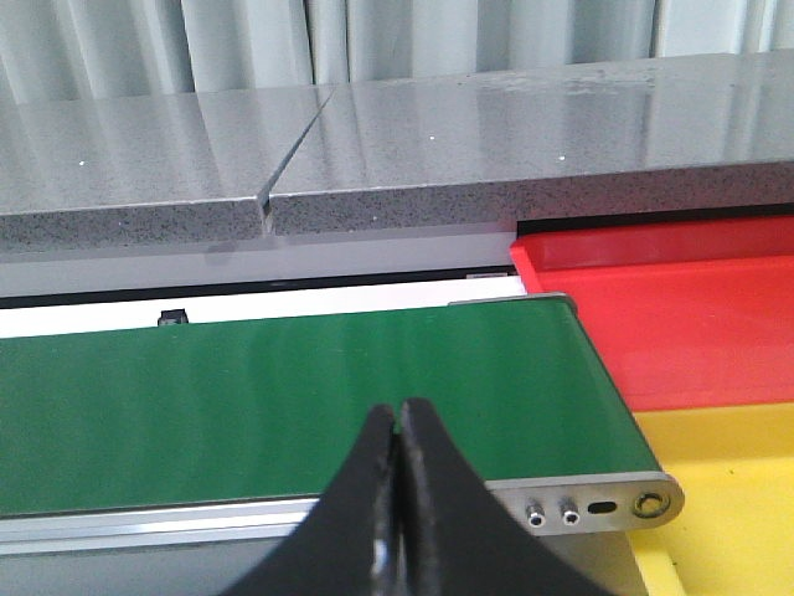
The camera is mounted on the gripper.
Quick one: lateral offset from the jaws to the red tray seen at (685, 303)? Report lengths in cm. Round it. Return JSON. Count right as positive. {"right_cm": 23}
How far must the end effector move forward until its tips are level with the red tray seen at (685, 303)? Report lengths in cm. Round it. Return JSON. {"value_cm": 36}
